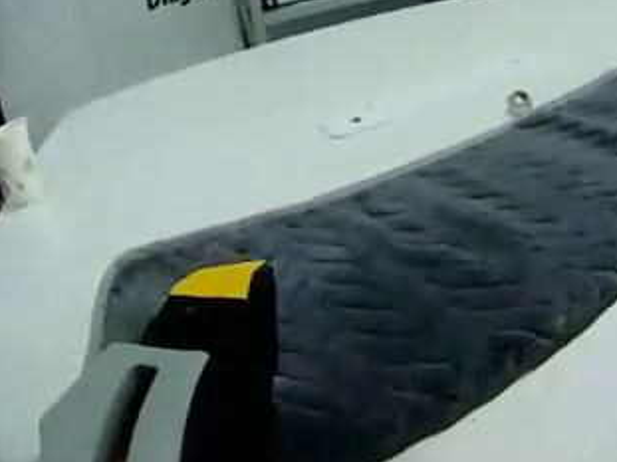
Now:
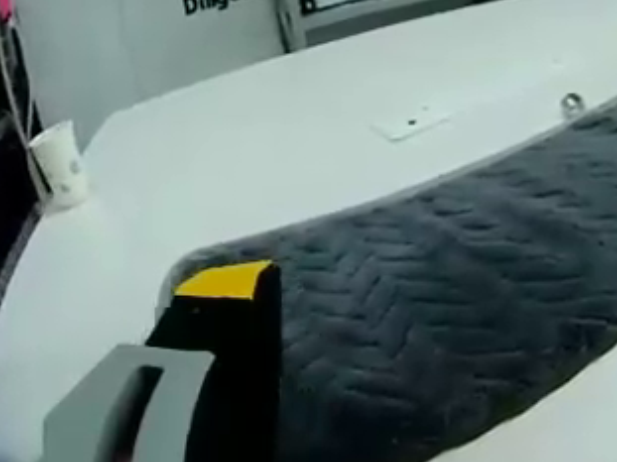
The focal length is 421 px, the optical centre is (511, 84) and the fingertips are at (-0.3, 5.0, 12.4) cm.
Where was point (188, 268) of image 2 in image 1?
[127, 266]
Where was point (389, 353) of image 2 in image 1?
[311, 362]
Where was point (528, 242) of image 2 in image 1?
[461, 246]
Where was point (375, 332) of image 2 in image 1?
[299, 339]
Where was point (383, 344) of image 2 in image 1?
[305, 352]
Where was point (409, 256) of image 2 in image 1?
[339, 259]
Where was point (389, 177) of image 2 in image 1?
[327, 175]
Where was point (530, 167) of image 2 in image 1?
[469, 167]
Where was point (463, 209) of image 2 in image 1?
[397, 210]
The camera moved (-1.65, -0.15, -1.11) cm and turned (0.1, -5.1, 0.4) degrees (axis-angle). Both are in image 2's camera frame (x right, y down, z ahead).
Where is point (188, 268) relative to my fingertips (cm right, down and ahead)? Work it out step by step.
Same point in image 1: (127, 266)
Lens distortion: too large to triangulate
Depth ~ 17.9 cm
Right of the camera ~ -19.5 cm
Down from the camera ~ 11.1 cm
From the fingertips = (right, down, depth) - fingertips = (-19.5, 11.1, 17.9) - (-0.3, 5.0, 12.4) = (-19.2, 6.1, 5.5) cm
Between the fingers? no
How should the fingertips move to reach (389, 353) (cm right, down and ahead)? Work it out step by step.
Same point in image 1: (311, 362)
Lens distortion: too large to triangulate
Depth ~ 14.9 cm
Right of the camera ~ -5.3 cm
Down from the camera ~ 11.7 cm
From the fingertips = (right, down, depth) - fingertips = (-5.3, 11.7, 14.9) - (-0.3, 5.0, 12.4) = (-5.0, 6.7, 2.5) cm
Between the fingers? no
